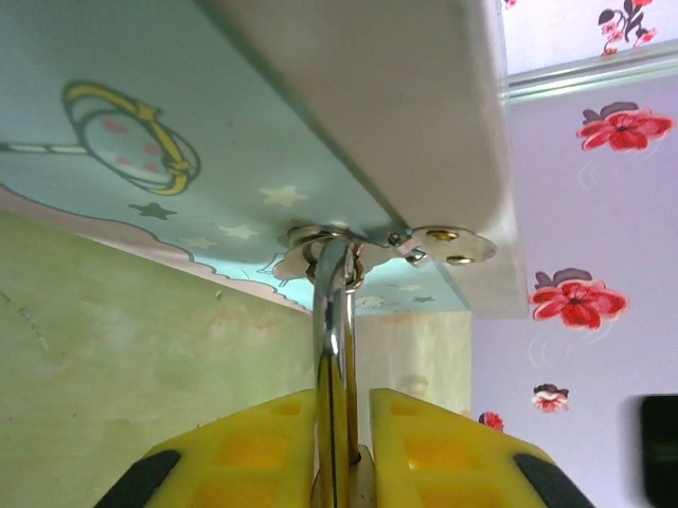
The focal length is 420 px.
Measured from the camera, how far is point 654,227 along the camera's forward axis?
1.868ft

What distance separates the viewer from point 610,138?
628mm

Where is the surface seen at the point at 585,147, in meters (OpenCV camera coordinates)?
(0.382, -0.164, 0.639)

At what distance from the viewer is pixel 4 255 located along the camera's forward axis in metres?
0.071

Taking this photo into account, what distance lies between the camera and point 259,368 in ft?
0.441

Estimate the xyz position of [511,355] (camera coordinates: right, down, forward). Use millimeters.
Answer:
(246, 145, 591)

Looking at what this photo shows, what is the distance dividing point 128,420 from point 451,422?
0.069m

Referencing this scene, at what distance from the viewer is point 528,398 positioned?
567mm

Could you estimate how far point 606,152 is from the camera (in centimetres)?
62.4

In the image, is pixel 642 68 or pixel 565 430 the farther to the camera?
pixel 642 68

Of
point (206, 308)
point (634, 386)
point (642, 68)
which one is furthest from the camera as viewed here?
point (642, 68)

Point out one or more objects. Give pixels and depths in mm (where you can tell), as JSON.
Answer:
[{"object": "padlock", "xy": [333, 318], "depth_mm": 62}, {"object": "blue tin", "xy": [159, 116]}]

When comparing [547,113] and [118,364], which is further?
[547,113]

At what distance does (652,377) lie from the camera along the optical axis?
1.705ft

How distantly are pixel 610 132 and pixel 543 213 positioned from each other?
0.523 feet

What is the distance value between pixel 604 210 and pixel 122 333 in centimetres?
67.5

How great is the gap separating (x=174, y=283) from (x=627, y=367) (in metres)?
0.612

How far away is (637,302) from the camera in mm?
550
